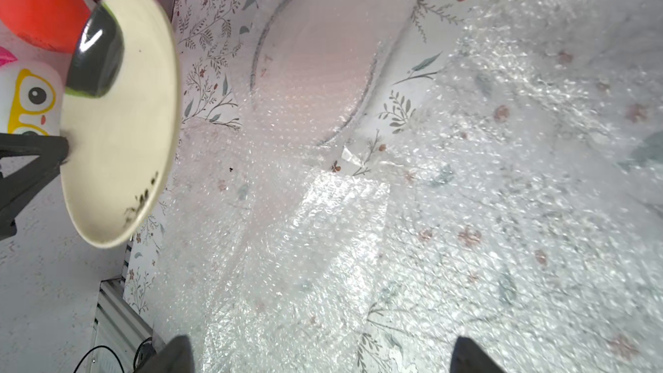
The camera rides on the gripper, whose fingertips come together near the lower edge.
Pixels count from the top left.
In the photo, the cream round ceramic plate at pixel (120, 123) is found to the left of the gripper.
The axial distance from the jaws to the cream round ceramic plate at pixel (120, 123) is 0.16 m.
